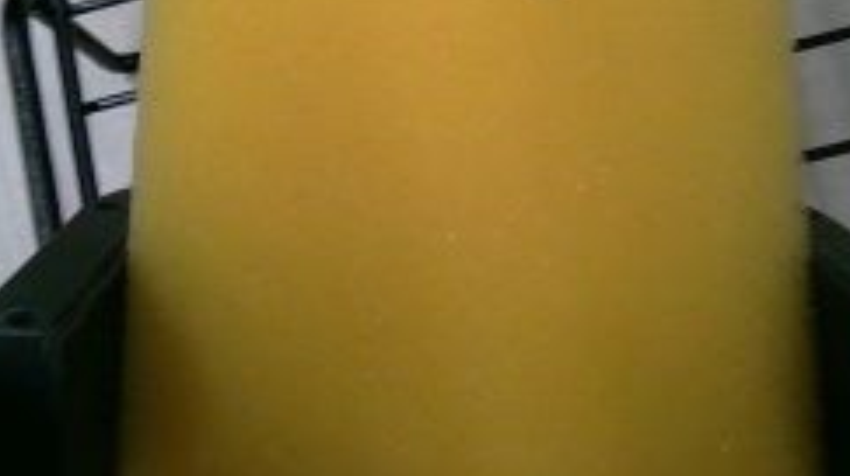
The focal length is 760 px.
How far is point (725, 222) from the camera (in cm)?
7.5
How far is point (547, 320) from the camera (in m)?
0.073
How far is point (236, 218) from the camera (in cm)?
7.5
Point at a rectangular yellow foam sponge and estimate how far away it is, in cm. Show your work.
Pixel: (466, 348)
Edge pixels: (138, 173), (795, 173)
Apparent span = 795 - 138 = 657 px
True span ≈ 6.6 cm
Distance = focal length * true span / apparent span = 760 * 6.6 / 657 = 7.6 cm
